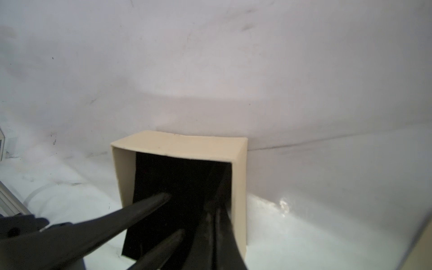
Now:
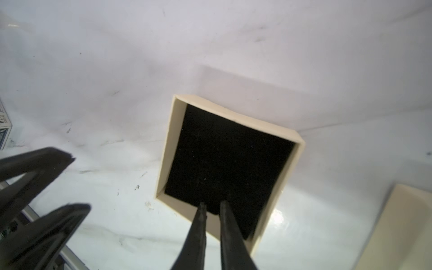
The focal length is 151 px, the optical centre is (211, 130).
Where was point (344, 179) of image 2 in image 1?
[362, 205]
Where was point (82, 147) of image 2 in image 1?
[70, 159]
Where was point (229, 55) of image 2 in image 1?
[210, 52]
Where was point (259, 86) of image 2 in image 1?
[249, 89]
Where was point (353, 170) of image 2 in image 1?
[374, 195]
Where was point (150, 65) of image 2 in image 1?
[123, 68]
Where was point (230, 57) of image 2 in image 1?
[212, 53]
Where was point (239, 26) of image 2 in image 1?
[220, 12]
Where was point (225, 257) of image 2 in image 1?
on the gripper
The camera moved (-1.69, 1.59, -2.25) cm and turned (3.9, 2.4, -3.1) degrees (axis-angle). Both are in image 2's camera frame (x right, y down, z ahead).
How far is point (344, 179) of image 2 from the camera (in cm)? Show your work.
In image 1: (362, 205)
Lens distortion: small
Without the rotation = (362, 205) rotated by (-3.9, -2.4, 3.1) degrees = (351, 223)
Shift in y = 223 - 179 = 44 px
Pixels from centre = 223 - 130 = 93 px
Depth = (focal length · move down - pixels from centre · move ahead) / shift = (151 · 1.59 - 93 · (-2.25)) / 44 = (240.09 - (-209.25)) / 44 = 449.34 / 44 = 10.2 cm
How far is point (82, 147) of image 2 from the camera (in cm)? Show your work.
In image 1: (70, 159)
Lens distortion: small
Without the rotation = (70, 159) rotated by (-3.9, -2.4, 3.1) degrees = (54, 163)
Shift in x = 54 - 82 = -28 px
Pixels from centre = 54 - 211 = -157 px
Depth = (focal length · move right - pixels from centre · move ahead) / shift = (151 · (-1.69) - (-157) · (-2.25)) / (-28) = (-255.19 - 353.25) / (-28) = -608.44 / (-28) = 21.7 cm
